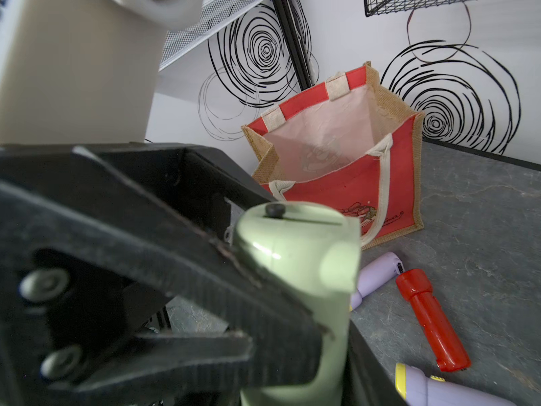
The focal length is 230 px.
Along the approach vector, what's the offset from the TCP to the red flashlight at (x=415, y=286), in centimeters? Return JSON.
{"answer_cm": 18.7}
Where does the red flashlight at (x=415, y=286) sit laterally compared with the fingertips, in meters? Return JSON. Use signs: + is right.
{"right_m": 0.183}
